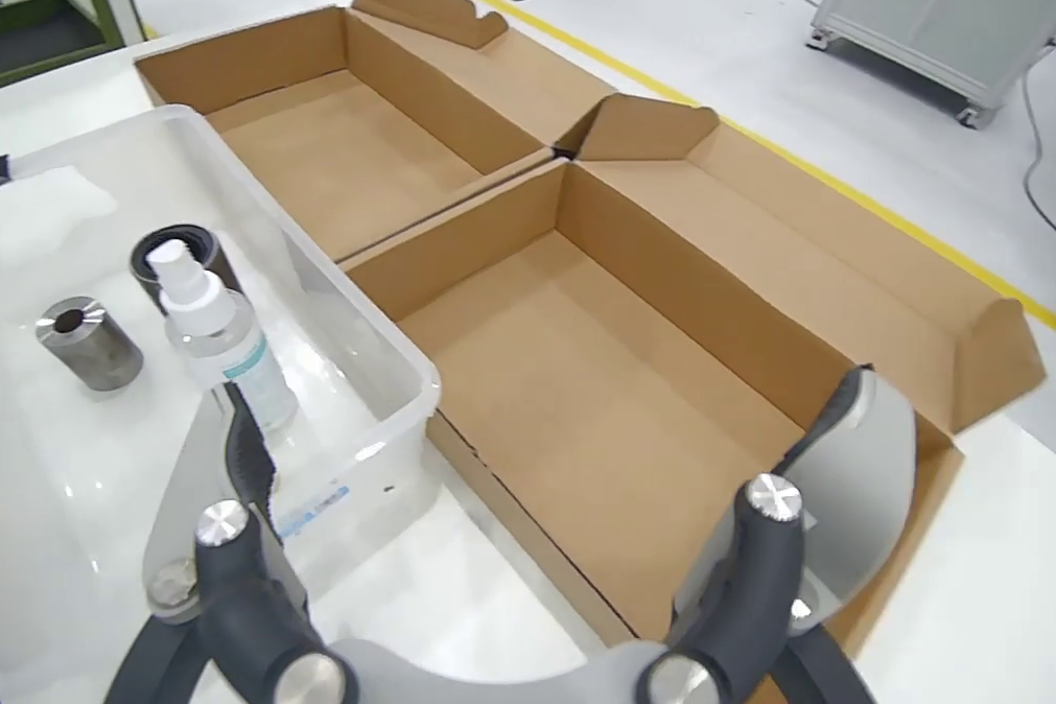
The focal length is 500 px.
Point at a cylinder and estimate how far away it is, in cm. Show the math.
Location: (92, 339)
Endpoints: (52, 304), (130, 383)
Apparent size = √((130 - 52)² + (383 - 304)²) = 111 px
Actual size ≈ 6.4 cm
Distance = focal length × actual size / apparent size = 500 × 6.4 / 111 = 28.8 cm
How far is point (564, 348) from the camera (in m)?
0.372
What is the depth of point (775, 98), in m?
2.122
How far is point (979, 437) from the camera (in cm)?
37.2
